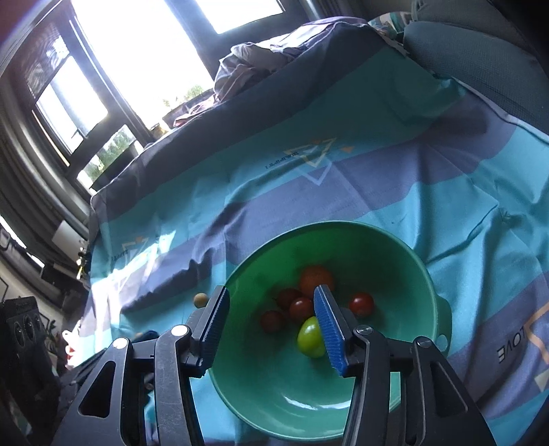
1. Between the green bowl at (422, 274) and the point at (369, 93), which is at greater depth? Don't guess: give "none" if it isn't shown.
Farther: the point at (369, 93)
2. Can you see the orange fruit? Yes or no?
yes
